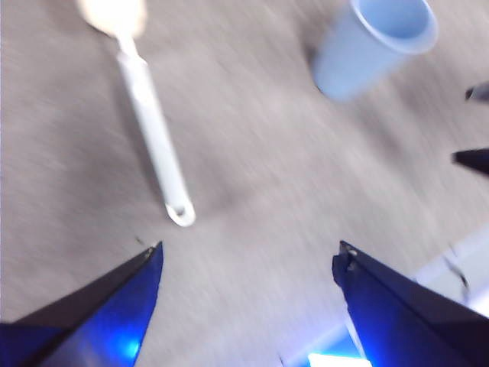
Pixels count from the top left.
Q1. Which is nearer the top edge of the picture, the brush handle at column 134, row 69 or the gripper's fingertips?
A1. the brush handle at column 134, row 69

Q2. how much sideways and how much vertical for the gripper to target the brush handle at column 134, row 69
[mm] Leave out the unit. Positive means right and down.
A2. (-105, -59)

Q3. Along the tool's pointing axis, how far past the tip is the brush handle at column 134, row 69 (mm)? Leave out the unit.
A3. 219

